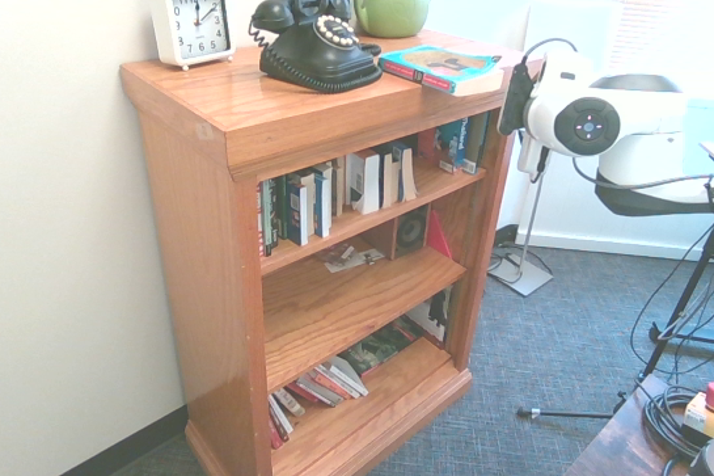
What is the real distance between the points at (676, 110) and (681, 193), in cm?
10.0
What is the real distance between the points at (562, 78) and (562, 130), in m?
0.15
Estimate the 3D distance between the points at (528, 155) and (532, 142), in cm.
2.1
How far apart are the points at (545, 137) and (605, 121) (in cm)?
7.4
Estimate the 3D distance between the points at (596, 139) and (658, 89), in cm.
10.2
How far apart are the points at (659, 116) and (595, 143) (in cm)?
8.9
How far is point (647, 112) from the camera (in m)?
0.61
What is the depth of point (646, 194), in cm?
64.2
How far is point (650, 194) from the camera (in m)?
0.64
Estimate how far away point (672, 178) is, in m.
0.64
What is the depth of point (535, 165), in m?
0.79
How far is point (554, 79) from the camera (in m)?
0.73
